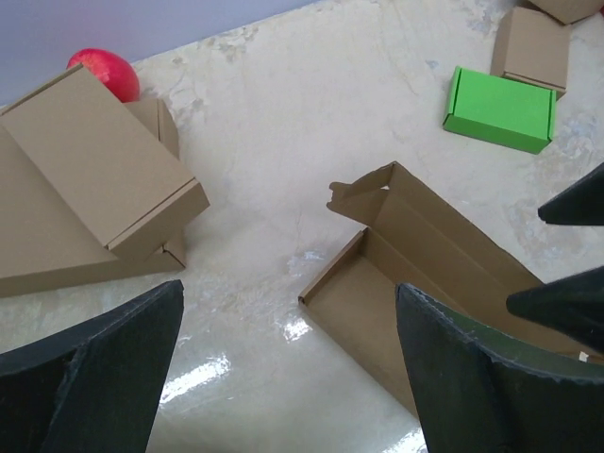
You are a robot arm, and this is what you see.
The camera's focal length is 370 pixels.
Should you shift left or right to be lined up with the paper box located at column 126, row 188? Left, as far as I can tell.
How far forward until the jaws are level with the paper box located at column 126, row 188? I'd say 14.9 cm.
